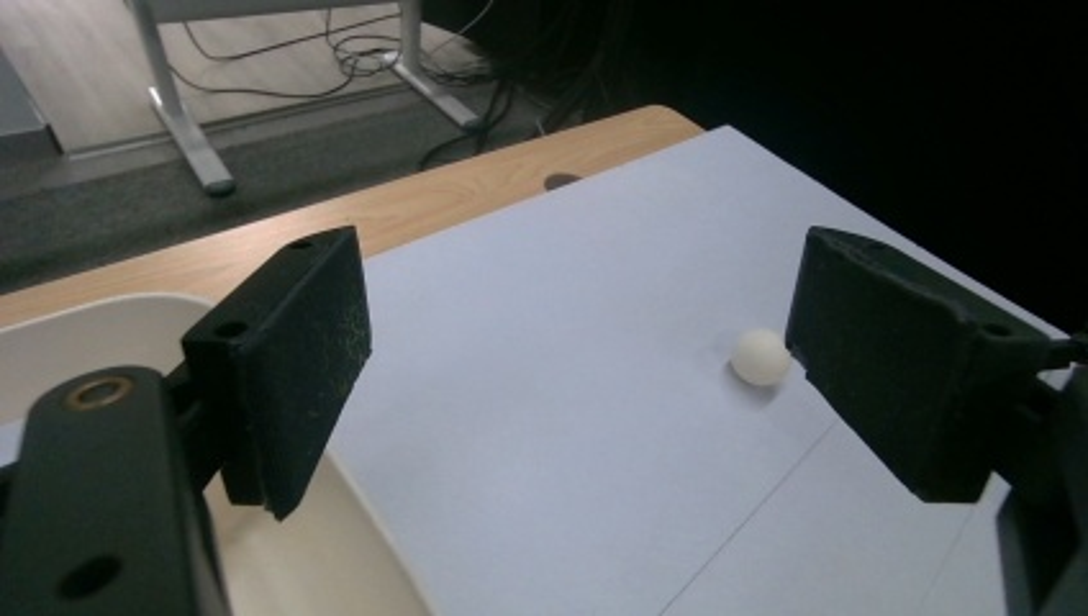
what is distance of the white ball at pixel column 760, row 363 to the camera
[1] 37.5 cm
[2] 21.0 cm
[1]
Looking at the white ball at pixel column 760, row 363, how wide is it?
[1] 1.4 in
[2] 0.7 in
[1]
